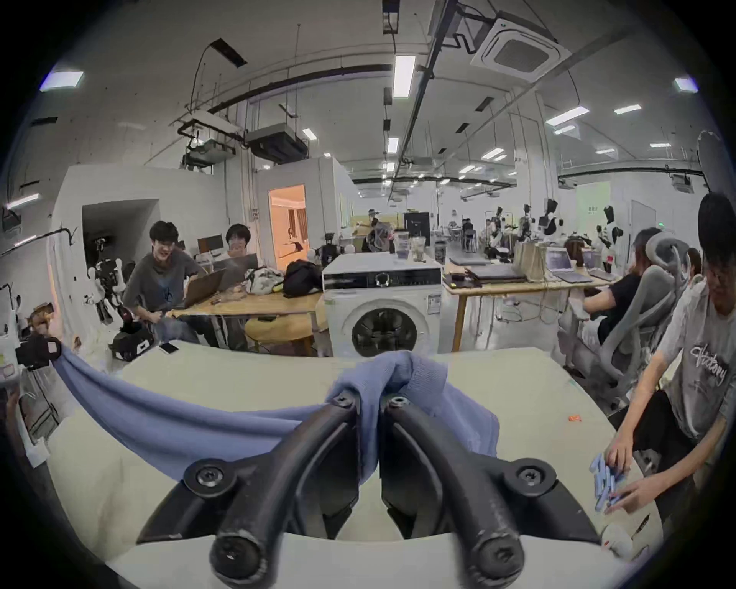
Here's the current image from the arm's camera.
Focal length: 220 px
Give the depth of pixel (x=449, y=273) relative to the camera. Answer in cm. 112.9 centimeters
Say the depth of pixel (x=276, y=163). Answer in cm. 497.7 centimeters
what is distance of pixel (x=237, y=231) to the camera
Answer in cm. 149.7 centimeters
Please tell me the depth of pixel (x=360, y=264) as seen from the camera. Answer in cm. 116.8 centimeters
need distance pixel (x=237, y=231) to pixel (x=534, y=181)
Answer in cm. 657.4 centimeters
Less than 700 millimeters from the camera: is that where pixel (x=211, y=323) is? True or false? false
